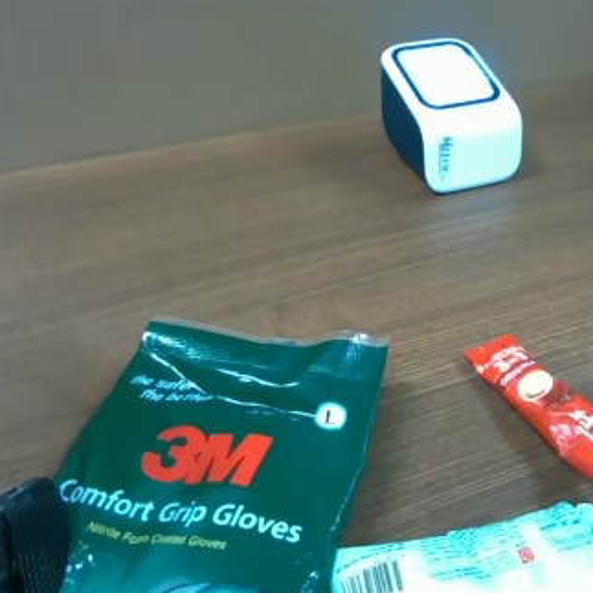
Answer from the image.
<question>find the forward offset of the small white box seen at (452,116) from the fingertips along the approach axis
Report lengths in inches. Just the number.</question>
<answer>16.0</answer>
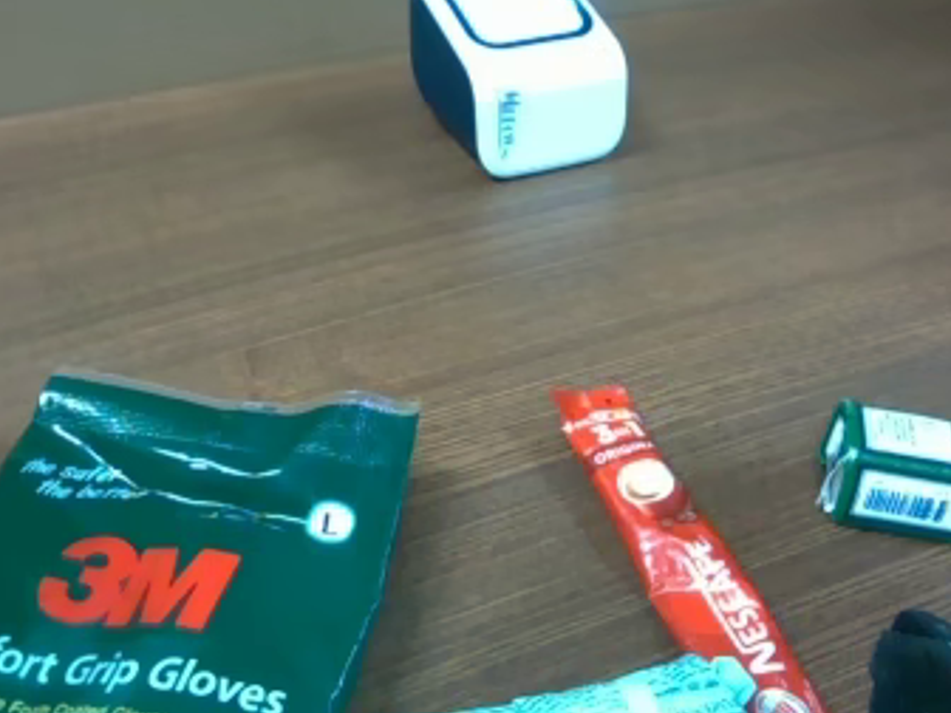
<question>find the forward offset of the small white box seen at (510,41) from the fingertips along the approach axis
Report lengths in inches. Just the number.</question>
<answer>16.4</answer>
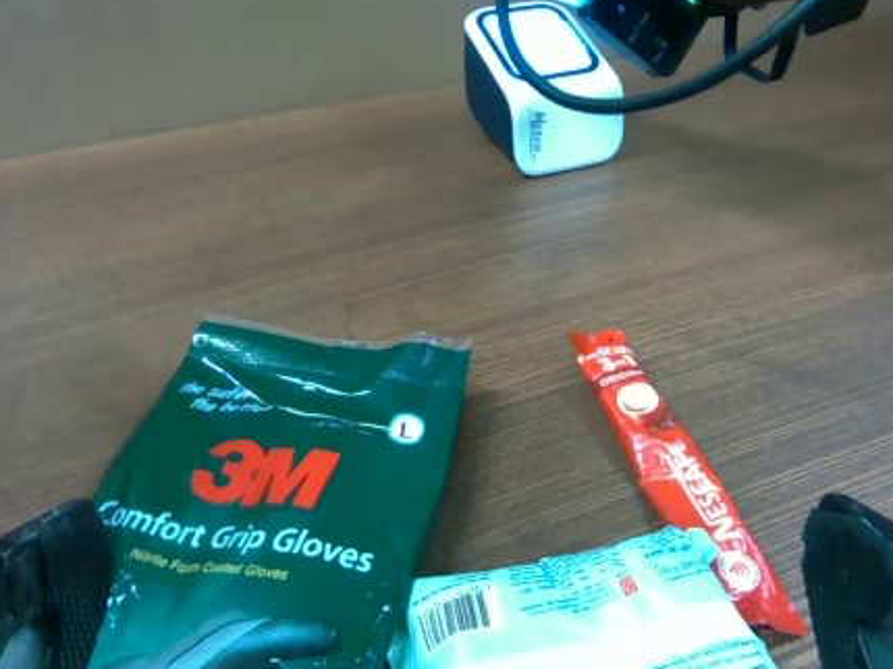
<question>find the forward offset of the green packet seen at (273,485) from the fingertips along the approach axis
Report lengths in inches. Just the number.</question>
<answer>5.1</answer>
